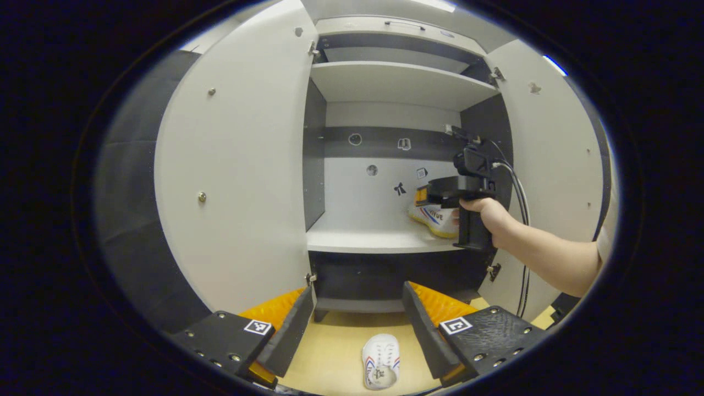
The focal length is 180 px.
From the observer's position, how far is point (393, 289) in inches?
17.57

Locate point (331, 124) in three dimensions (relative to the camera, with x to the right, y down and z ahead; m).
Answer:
(-0.066, -0.274, 0.510)

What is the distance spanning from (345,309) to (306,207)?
1.024ft

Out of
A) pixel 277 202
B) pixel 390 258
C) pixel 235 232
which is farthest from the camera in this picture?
pixel 390 258

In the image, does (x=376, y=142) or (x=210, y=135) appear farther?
(x=376, y=142)

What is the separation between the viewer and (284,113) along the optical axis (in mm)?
213

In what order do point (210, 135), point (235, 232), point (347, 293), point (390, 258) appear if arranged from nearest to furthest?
point (210, 135) < point (235, 232) < point (347, 293) < point (390, 258)

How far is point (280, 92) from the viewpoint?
187 mm

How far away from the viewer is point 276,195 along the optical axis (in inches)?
8.74

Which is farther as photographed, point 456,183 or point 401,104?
point 401,104

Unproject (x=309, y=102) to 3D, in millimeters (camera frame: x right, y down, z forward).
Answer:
(-101, -257, 342)

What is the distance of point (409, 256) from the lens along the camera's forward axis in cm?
62.2

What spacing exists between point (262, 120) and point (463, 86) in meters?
0.47

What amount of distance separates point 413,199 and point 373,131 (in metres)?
0.28

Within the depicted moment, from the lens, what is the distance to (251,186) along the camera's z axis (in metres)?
0.17

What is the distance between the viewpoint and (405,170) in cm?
53.1

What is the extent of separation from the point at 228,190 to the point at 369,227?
0.37 m

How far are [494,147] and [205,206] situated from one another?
0.58 meters

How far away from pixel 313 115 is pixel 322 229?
32.6cm

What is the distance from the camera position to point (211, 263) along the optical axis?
0.328 feet

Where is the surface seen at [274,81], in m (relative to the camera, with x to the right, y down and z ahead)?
(-0.104, -0.177, 0.164)

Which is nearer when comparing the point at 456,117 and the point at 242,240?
the point at 242,240

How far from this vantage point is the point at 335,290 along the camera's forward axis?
451mm
